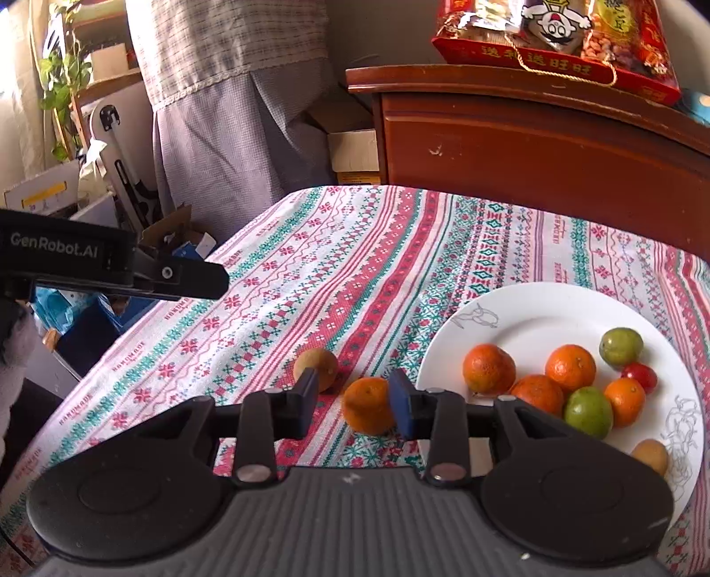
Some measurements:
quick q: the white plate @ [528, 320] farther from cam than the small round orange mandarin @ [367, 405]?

yes

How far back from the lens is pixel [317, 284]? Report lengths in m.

0.283 meters

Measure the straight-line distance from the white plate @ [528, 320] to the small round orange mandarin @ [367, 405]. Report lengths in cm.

13.3 centimeters

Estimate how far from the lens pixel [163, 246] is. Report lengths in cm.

54.5 centimeters

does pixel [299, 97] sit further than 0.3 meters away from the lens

yes

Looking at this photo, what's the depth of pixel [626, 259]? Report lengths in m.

0.242 meters

